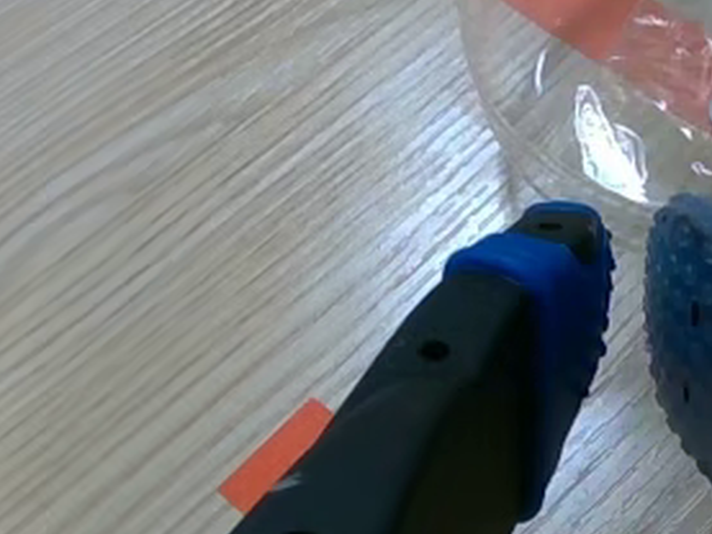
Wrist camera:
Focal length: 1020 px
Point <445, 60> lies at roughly 20.0 centimeters from the camera.
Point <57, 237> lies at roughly 20.0 centimeters from the camera.
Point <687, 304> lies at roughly 11.0 centimeters from the camera.
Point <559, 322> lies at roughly 10.5 centimeters from the camera.
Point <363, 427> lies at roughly 8.1 centimeters from the camera.
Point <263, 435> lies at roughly 16.6 centimeters from the camera.
